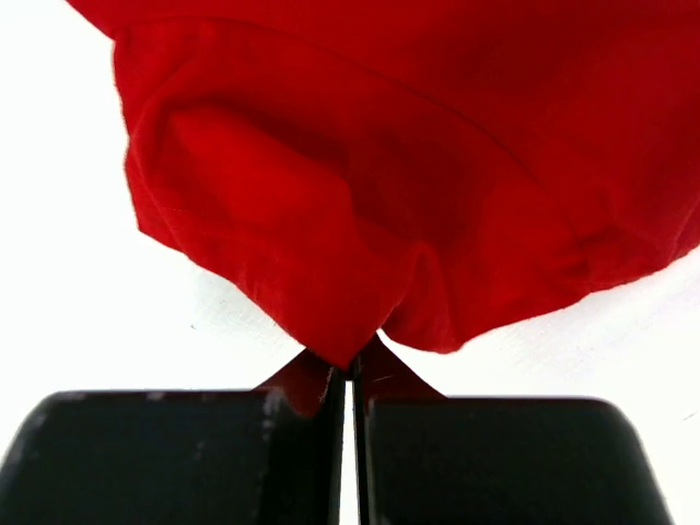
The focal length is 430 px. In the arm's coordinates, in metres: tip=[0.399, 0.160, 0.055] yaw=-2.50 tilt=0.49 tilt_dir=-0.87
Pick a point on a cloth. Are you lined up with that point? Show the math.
Cloth: at (433, 172)
Where the gripper would land: (355, 271)
Offset right in the image: about 0.030 m
Offset up in the image: about 0.042 m
Image right, in the arm's axes = (cos(yaw), sin(yaw)) = (cos(-2.50), sin(-2.50)) = (-0.801, -0.598)
Image up, in the arm's axes = (-sin(yaw), cos(yaw)) = (0.598, -0.801)
Move = offset right * image right + offset up * image up = 0.030 * (-0.801, -0.598) + 0.042 * (0.598, -0.801) = (0.001, -0.052) m
Goal = tip + move = (0.399, 0.160) + (0.001, -0.052) = (0.400, 0.108) m
Length of the move = sqrt(0.001^2 + (-0.052)^2) = 0.052 m
Lined up (within 0.02 m)? 0.052 >= 0.02, so no
